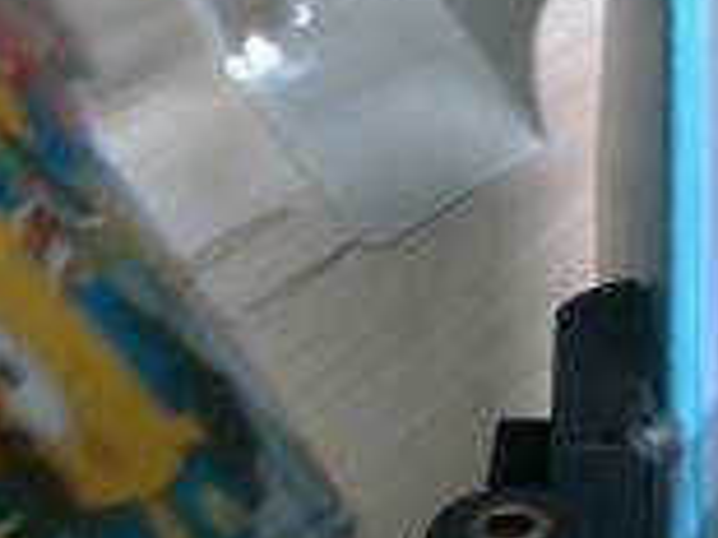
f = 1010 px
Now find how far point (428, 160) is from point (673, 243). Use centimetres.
~30.5 cm
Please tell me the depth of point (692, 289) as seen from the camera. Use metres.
~0.081 m
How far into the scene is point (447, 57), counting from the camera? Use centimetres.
~39.8 cm
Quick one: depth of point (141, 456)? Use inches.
~10.2 in
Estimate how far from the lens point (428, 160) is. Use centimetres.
~38.6 cm
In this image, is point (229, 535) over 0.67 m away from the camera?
no
